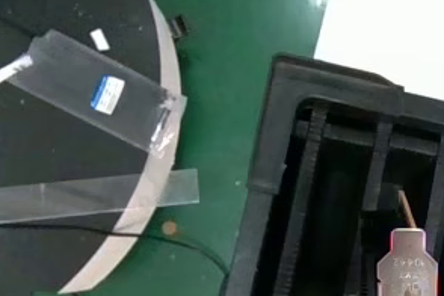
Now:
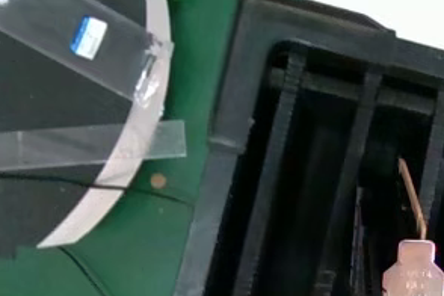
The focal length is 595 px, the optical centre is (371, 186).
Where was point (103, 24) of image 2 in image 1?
[121, 82]
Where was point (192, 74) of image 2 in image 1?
[201, 126]
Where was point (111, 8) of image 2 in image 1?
[127, 67]
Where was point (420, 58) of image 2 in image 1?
[425, 108]
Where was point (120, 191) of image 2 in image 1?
[134, 238]
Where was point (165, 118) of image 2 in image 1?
[177, 167]
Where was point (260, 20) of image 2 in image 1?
[289, 81]
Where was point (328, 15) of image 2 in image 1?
[346, 75]
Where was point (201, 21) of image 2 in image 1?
[209, 76]
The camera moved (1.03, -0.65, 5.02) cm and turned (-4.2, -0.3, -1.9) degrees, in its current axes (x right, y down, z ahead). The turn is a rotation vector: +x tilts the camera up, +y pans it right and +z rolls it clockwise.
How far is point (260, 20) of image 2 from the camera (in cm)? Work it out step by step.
Match in image 1: (289, 81)
Lens distortion: small
Corrected for the turn = (289, 81) rotated by (4.2, 0.3, 1.9) degrees = (295, 33)
Shift in x = 295 - 260 = 35 px
Pixels from centre = 295 - 371 = -76 px
Depth = (focal length * move right - pixels from centre * move ahead) / shift = (595 * 1.03 - (-76) * 5.02) / 35 = (612.85 - (-381.52)) / 35 = 994.37 / 35 = 28.4 cm
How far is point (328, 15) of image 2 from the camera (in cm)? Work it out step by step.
Match in image 1: (346, 75)
Lens distortion: small
Corrected for the turn = (346, 75) rotated by (4.2, 0.3, 1.9) degrees = (353, 28)
Shift in x = 353 - 328 = 25 px
Pixels from centre = 353 - 371 = -18 px
Depth = (focal length * move right - pixels from centre * move ahead) / shift = (595 * 1.03 - (-18) * 5.02) / 25 = (612.85 - (-90.36)) / 25 = 703.21 / 25 = 28.1 cm
